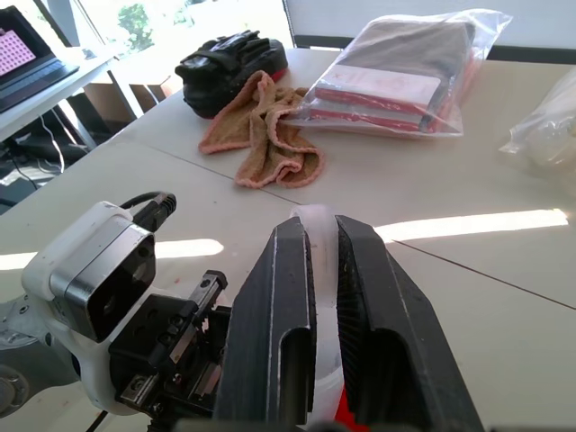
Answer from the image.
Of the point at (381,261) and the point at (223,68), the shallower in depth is the point at (381,261).
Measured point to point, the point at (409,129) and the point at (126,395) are 41.7 centimetres apart.
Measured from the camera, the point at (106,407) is 17.7 centimetres away.
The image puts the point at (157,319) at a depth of 17.4 centimetres.
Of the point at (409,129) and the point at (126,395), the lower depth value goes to the point at (126,395).
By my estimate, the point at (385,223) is 39.9 centimetres from the camera.
